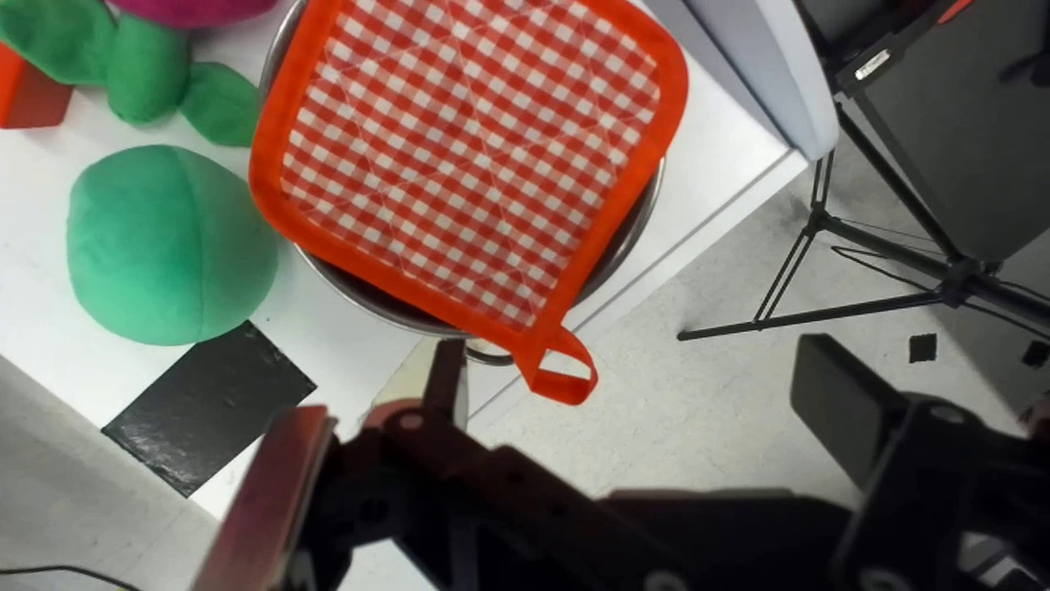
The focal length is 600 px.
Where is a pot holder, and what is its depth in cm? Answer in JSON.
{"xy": [484, 156], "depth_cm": 18.4}
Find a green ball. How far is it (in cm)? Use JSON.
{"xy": [168, 247], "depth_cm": 18.6}
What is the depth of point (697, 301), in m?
1.23
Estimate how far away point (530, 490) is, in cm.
8.8
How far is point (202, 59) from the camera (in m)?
0.23
